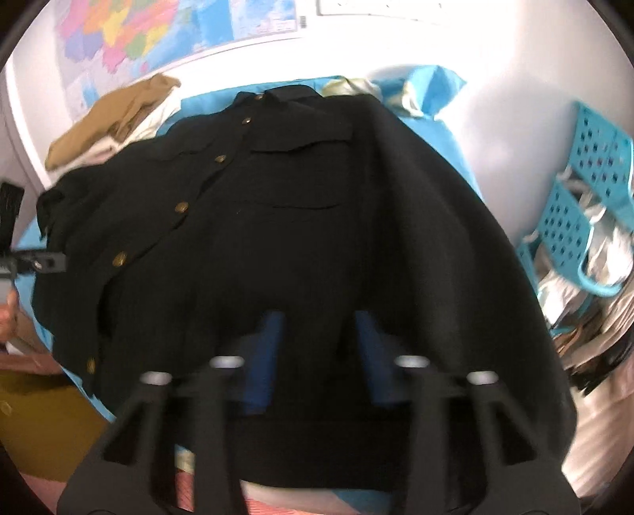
the depth at pixel 405,58? (Unit: centimeters) Just the number.

30.9

For the log: distance between pixel 276,69 and pixel 278,139? (Unit: centimeters) Just the number.

26.8

Which of pixel 191,148 or pixel 407,378 is the shorter distance from the camera?

pixel 407,378

Which one is farther, camera-wise: pixel 278,139 or pixel 419,106?

pixel 419,106

